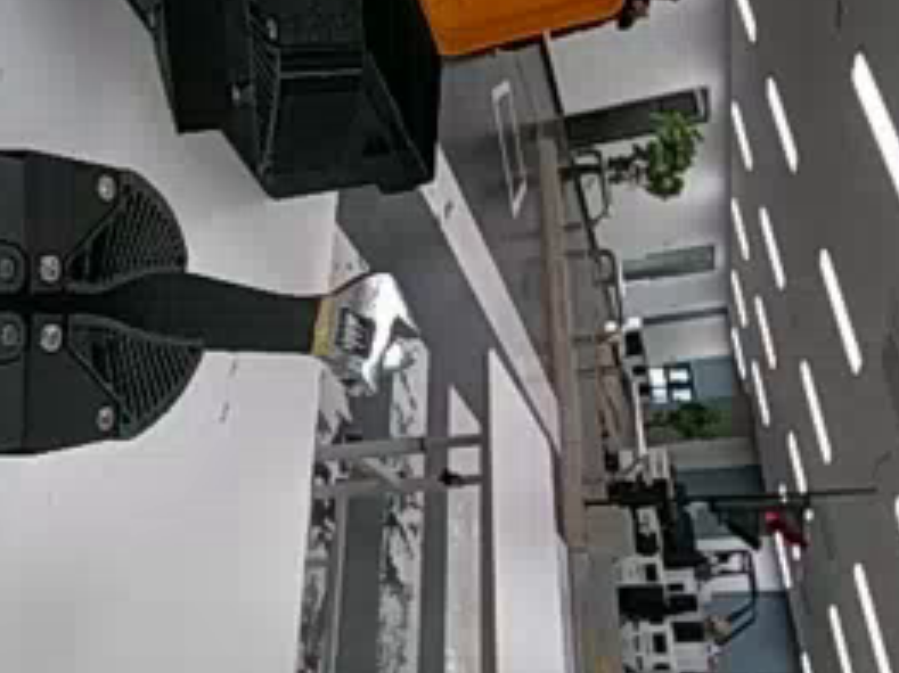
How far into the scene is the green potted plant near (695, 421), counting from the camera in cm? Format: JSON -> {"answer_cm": 1306.0}
